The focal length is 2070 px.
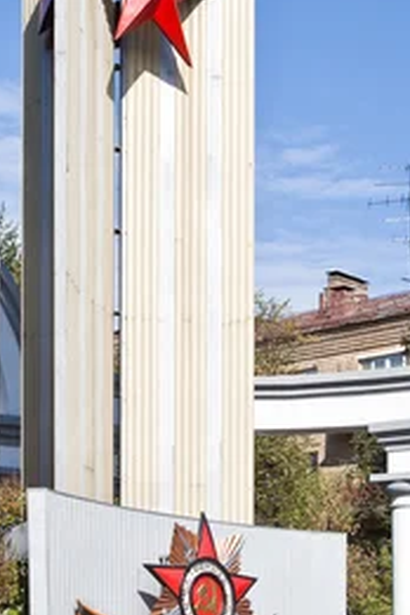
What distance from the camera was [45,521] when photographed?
70.4 ft

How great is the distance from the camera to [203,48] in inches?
998

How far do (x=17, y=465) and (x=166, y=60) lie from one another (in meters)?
5.41

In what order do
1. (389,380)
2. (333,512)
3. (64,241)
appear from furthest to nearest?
1. (333,512)
2. (389,380)
3. (64,241)

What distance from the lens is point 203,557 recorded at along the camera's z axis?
76.5ft

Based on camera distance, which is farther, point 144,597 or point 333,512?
point 333,512

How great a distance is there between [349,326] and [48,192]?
116ft

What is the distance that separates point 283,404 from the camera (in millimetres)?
29689

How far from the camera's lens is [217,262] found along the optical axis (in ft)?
82.4

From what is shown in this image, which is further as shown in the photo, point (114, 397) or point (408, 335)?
point (408, 335)

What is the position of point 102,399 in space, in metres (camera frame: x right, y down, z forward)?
(-1.16, 1.04, 23.40)

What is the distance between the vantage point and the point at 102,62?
79.0 feet

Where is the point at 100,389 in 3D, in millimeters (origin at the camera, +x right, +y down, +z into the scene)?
(-1184, 931, 23327)

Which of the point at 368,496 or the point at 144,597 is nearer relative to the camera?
the point at 144,597

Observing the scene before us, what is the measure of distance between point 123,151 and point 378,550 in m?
22.0

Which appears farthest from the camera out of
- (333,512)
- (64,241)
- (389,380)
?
(333,512)

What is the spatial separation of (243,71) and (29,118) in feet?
8.86

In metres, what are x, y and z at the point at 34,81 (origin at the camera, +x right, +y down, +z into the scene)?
(-2.08, -2.76, 25.26)

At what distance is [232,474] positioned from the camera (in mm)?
24823

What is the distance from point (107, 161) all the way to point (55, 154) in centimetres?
158

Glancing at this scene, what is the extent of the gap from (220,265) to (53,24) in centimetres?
351

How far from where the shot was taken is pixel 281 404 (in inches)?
1170

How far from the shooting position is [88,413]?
75.3ft
